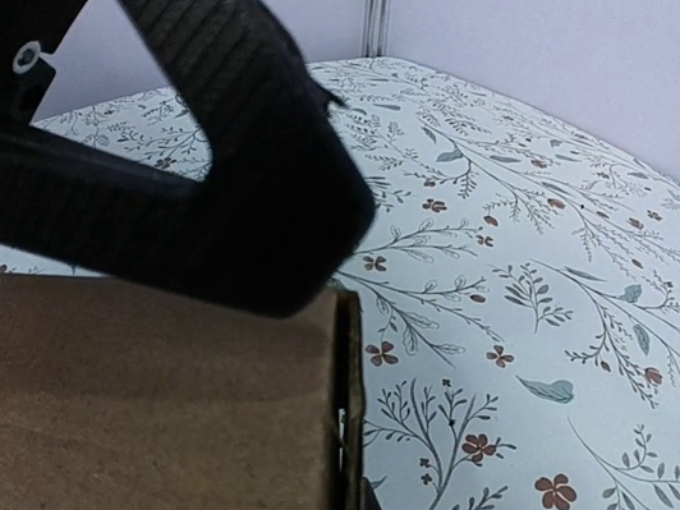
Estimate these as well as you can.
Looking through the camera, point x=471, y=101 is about 50.6cm away.
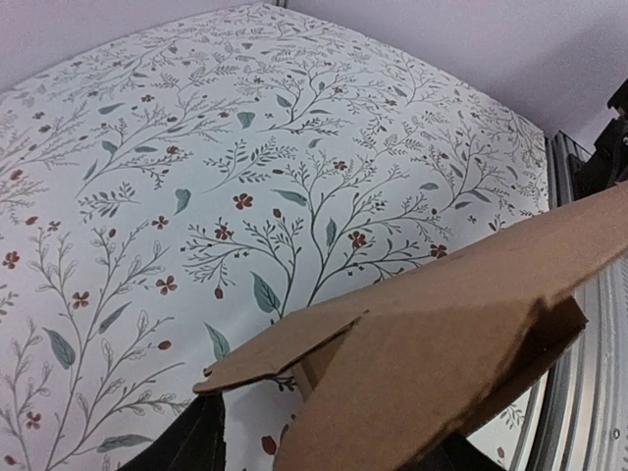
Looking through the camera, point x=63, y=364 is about 15.5cm away.
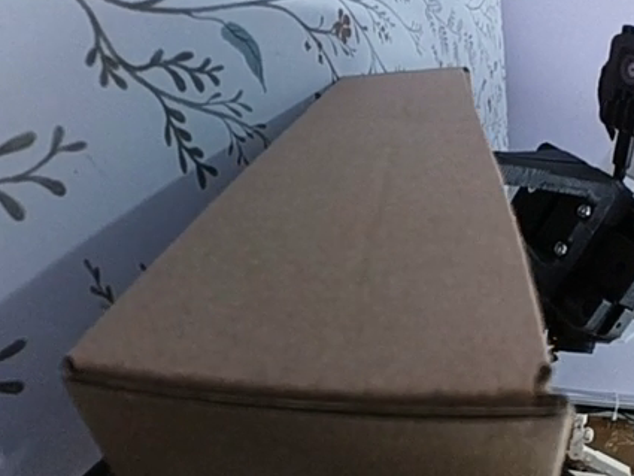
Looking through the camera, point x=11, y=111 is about 8.3cm away.
